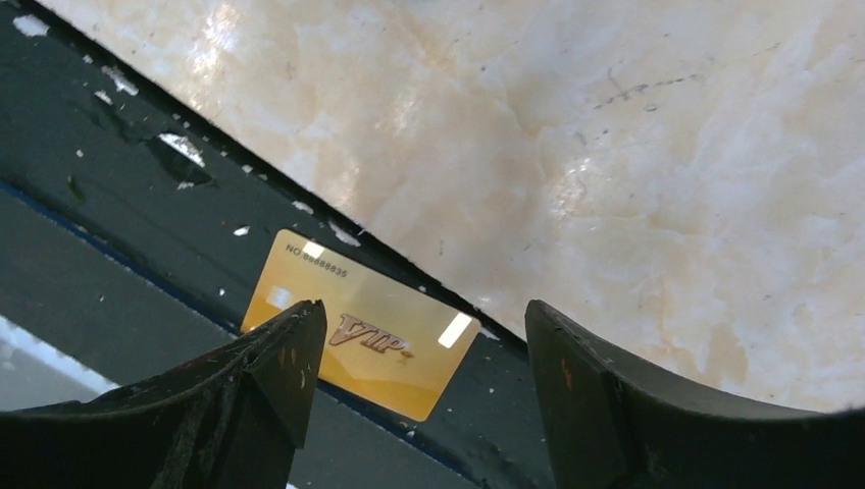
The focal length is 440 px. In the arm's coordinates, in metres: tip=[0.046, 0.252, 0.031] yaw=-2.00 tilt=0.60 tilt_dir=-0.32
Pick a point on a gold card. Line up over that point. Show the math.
Gold card: at (401, 336)
Where the gripper would land: (426, 285)
Offset right in the picture ≈ -0.010 m
Offset up in the picture ≈ -0.022 m
Picture right, in the arm's axes = (cos(yaw), sin(yaw)) = (cos(-2.00), sin(-2.00)) = (-0.416, -0.909)
Picture up, in the arm's axes = (-sin(yaw), cos(yaw)) = (0.909, -0.416)
Move = offset right * picture right + offset up * picture up = -0.010 * (-0.416, -0.909) + (-0.022) * (0.909, -0.416) = (-0.016, 0.018) m
Goal = tip + move = (0.046, 0.252) + (-0.016, 0.018) = (0.030, 0.270) m
Distance to move = sqrt((-0.016)^2 + 0.018^2) = 0.024 m
Lined up before the move (within 0.02 m)? 0.024 >= 0.02, so no
